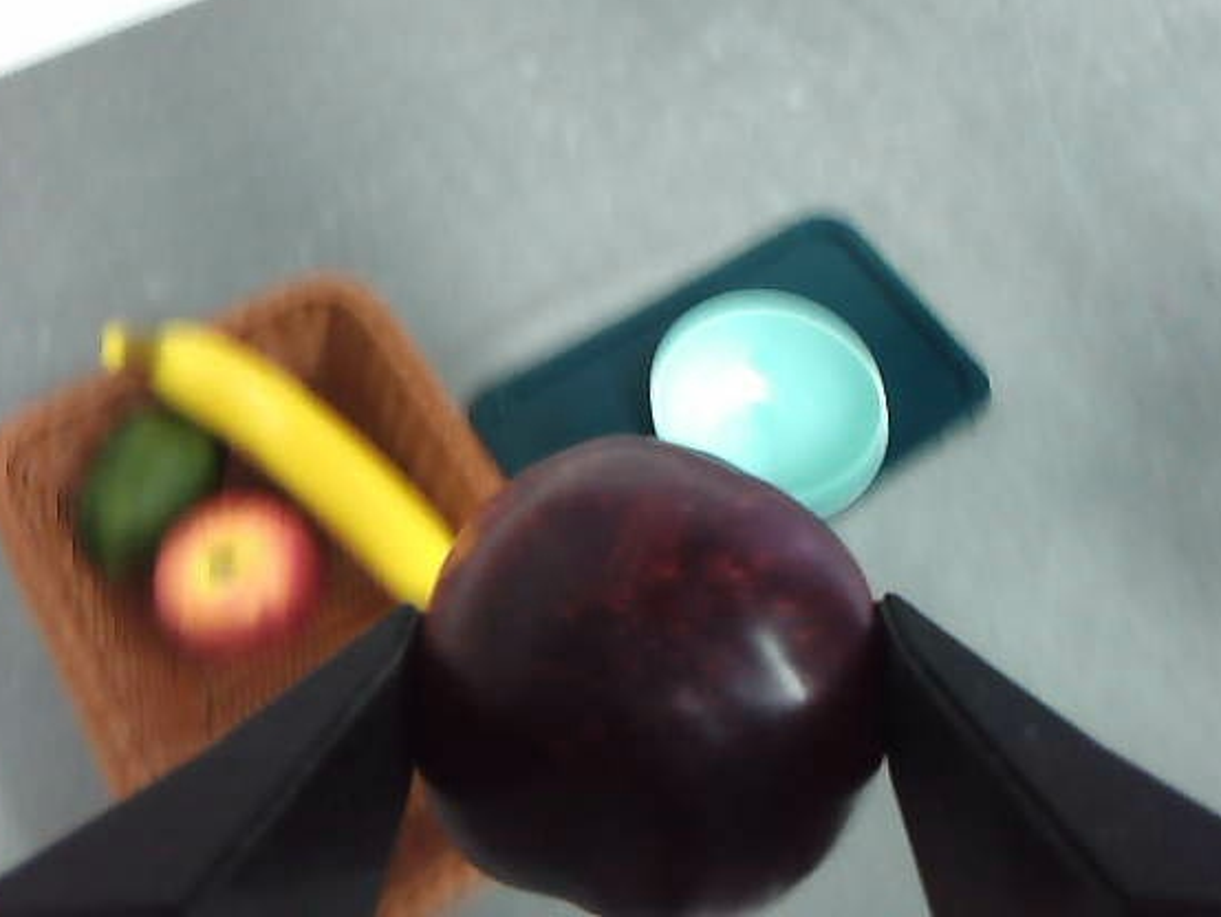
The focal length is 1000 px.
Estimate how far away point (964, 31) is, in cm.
70.9
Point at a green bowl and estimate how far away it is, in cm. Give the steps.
Pixel: (770, 397)
Opposite edges: (663, 335), (888, 443)
Size in pixels = √((888 - 663)² + (443 - 335)²) = 250 px
Physical size ≈ 12.7 cm
Distance = focal length × physical size / size in pixels = 1000 × 12.7 / 250 = 50.8 cm
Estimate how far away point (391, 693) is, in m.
0.104
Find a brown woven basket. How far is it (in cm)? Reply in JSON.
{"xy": [351, 333], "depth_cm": 50.8}
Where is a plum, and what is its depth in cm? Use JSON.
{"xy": [651, 680], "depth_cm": 10.7}
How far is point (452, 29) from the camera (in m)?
0.674
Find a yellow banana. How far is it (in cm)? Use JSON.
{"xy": [285, 444], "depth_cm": 46.9}
